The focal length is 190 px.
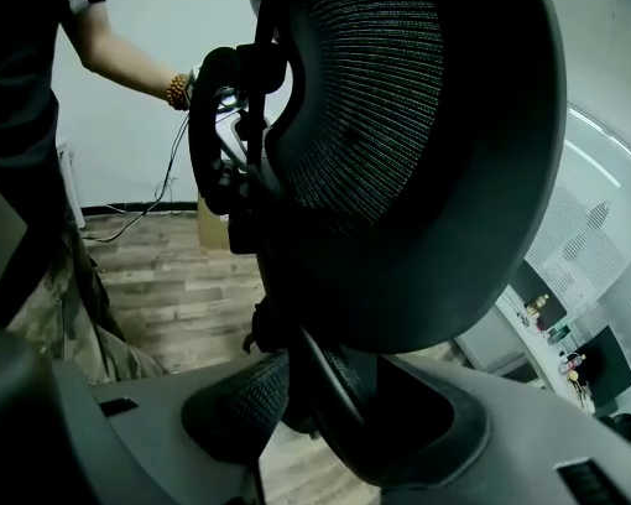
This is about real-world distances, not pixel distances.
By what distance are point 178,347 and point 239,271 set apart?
659mm

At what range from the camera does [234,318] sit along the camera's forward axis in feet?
3.557

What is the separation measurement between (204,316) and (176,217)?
1.078 meters

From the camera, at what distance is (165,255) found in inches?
48.16

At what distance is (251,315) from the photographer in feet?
3.745

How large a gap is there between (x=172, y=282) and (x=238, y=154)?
1.227m

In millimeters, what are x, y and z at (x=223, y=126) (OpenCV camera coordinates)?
(-148, -197, 250)

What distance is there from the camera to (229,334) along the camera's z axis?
1000mm

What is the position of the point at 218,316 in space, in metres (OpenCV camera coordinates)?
(-0.604, 0.389, 1.060)

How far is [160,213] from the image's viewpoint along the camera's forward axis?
1.488 meters

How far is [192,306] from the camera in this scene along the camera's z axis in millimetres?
1040

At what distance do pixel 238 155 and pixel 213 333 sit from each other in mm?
1043

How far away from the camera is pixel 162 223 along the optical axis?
1431 mm

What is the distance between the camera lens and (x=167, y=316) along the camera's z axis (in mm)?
937

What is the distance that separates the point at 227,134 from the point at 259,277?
1.209 metres

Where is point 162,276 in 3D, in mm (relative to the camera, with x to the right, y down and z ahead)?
(-1059, 160, 1102)

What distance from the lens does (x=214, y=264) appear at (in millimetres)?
1326
